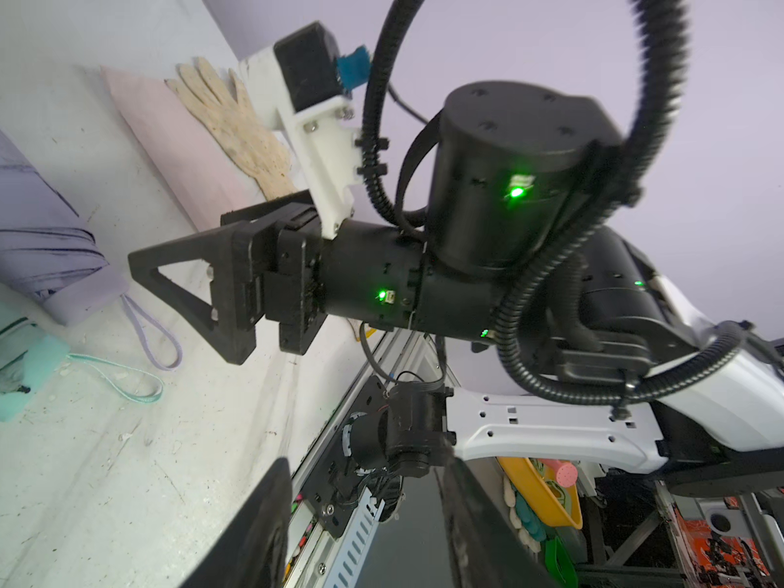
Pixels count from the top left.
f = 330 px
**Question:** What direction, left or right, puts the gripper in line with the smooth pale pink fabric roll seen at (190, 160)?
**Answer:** left

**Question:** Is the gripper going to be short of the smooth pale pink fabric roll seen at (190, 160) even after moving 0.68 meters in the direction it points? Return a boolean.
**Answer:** false

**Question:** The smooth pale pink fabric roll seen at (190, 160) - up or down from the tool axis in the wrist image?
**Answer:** up

